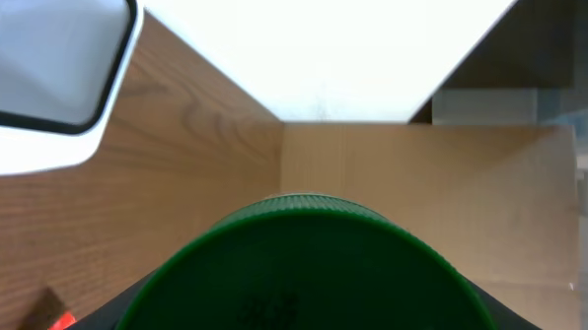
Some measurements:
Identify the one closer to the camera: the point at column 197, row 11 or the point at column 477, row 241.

point at column 197, row 11

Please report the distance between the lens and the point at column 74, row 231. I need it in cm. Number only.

27.2

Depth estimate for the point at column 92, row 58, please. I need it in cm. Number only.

17.0

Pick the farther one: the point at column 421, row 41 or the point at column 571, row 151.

point at column 571, row 151

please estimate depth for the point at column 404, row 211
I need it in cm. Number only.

77.8

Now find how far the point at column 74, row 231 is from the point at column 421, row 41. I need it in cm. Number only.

40.7

